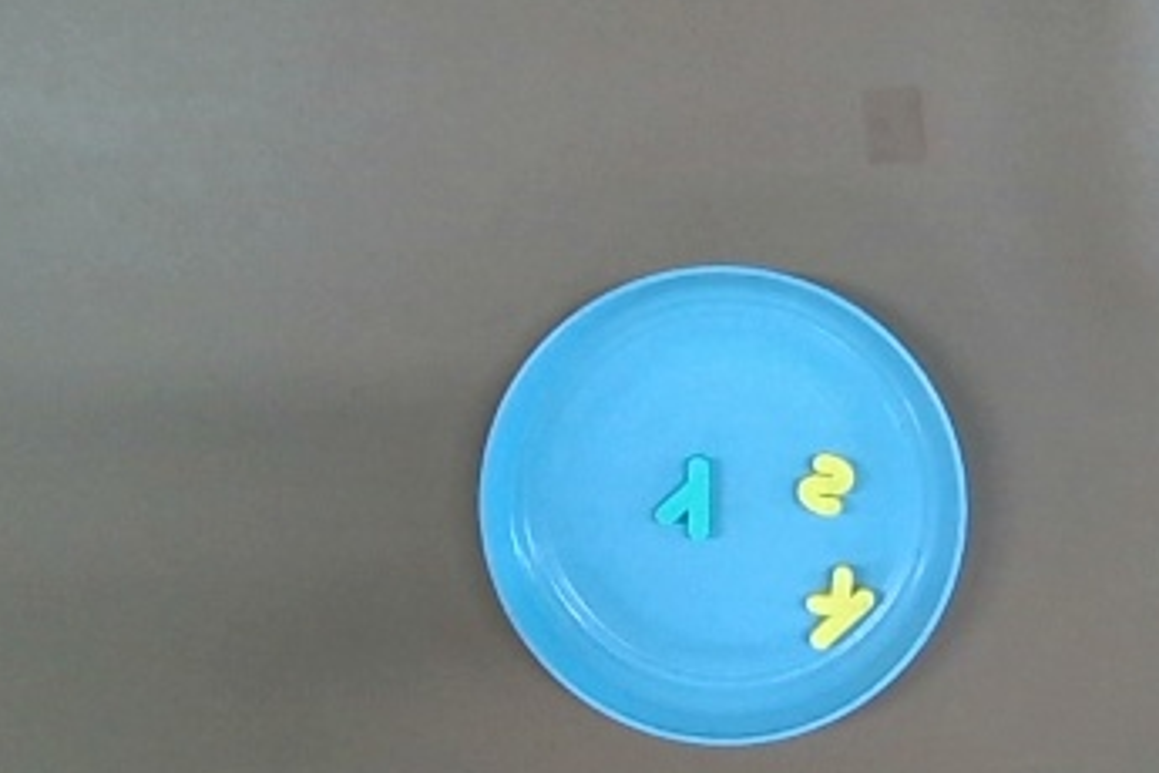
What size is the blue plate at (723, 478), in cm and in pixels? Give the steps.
Real size ≈ 19.8 cm
Edges: (482, 505), (965, 505)
Size in pixels = 965 - 482 = 483 px
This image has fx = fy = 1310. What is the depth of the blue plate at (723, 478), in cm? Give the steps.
Distance = focal length * real size / size in pixels = 1310 * 19.8 / 483 = 53.7 cm
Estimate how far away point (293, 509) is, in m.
0.560
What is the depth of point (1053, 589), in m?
0.549
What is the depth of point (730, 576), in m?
0.551
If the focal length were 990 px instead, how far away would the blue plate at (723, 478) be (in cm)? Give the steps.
Distance = focal length * real size / size in pixels = 990 * 19.8 / 483 = 40.6 cm
